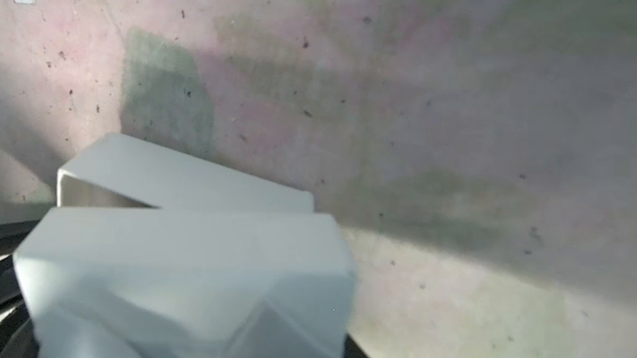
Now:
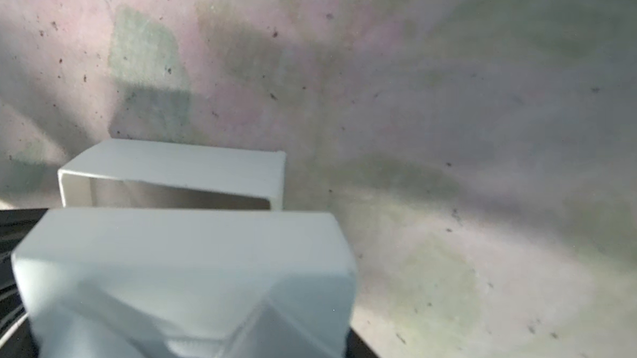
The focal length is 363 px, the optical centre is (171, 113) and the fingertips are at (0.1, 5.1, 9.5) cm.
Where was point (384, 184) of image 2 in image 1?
[444, 203]
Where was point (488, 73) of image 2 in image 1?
[564, 68]
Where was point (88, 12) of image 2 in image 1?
[97, 38]
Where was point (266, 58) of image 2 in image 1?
[297, 72]
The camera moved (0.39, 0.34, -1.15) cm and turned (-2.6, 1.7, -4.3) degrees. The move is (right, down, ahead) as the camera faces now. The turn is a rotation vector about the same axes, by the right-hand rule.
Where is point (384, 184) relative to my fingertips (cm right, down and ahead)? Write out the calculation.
Same point in image 1: (444, 203)
Lens distortion: small
Corrected for the turn = (444, 203) rotated by (2.6, -1.7, 4.3) degrees = (418, 203)
Disparity in x = 418 - 384 = 34 px
Pixels from centre = 418 - 171 = 247 px
Depth = (focal length * move right - pixels from centre * move ahead) / disparity = (363 * 0.39 - 247 * (-1.15)) / 34 = (141.57 - (-284.05)) / 34 = 425.62 / 34 = 12.5 cm
Right of the camera = (x - centre x) * depth / focal length = (384 - 171) * 12.5 / 363 = 7.3 cm
Down from the camera = (y - centre y) * depth / focal length = (184 - 113) * 12.5 / 363 = 2.4 cm
From the fingertips = (right, down, depth) - fingertips = (7.3, 2.4, 12.5) - (0.1, 5.1, 9.5) = (7.2, -2.7, 3.0) cm
Would the fingertips close on that exact spot? no
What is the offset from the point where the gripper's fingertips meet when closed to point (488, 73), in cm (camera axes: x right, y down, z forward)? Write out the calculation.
Same point in image 1: (564, 68)
Lens distortion: small
Corrected for the turn = (564, 68) rotated by (2.6, -1.7, 4.3) degrees = (546, 81)
Disparity in x = 546 - 488 = 58 px
Pixels from centre = 546 - 171 = 375 px
Depth = (focal length * move right - pixels from centre * move ahead) / disparity = (363 * 0.39 - 375 * (-1.15)) / 58 = (141.57 - (-431.25)) / 58 = 572.82 / 58 = 9.9 cm
Right of the camera = (x - centre x) * depth / focal length = (488 - 171) * 9.9 / 363 = 8.6 cm
Down from the camera = (y - centre y) * depth / focal length = (73 - 113) * 9.9 / 363 = -1.1 cm
From the fingertips = (right, down, depth) - fingertips = (8.6, -1.1, 9.9) - (0.1, 5.1, 9.5) = (8.5, -6.2, 0.4) cm
Would the fingertips close on that exact spot? no
